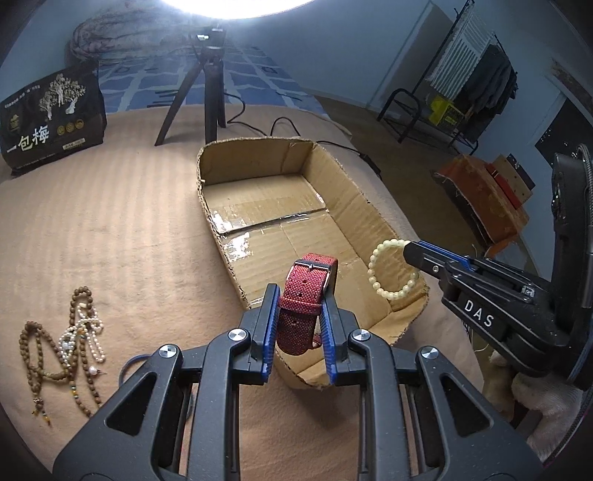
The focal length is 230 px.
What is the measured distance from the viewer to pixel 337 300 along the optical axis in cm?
23.2

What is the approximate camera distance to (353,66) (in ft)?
4.662

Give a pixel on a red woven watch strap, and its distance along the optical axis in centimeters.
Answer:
[302, 296], 10.6 centimeters

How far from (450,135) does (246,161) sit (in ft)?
7.623

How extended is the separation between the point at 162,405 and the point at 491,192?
161.3 centimetres

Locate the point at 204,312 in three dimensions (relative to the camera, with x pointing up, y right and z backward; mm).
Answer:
(-74, -85, -190)

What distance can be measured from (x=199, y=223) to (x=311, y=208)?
14.4cm

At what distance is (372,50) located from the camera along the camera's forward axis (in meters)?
1.306

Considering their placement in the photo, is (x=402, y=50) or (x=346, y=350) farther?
(x=402, y=50)

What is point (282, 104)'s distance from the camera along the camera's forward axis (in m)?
0.526

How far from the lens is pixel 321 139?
0.445 meters

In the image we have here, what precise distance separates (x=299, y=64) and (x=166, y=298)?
5.677ft

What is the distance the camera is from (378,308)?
0.794 feet

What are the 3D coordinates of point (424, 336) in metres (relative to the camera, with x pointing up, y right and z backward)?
(-0.139, 0.172, -0.250)

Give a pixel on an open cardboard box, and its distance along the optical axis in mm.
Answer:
(356,200), 274 mm

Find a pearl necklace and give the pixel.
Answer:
(70,344)

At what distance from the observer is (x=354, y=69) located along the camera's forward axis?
4.739 ft

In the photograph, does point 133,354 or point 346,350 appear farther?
point 133,354

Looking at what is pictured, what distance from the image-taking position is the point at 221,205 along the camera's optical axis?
0.258 metres

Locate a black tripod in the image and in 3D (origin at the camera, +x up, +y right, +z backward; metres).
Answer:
(211,98), at (0.175, -0.111, -0.244)

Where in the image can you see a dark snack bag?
(52,115)

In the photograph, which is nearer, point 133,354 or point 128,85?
point 133,354

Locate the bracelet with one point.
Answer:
[393,268]
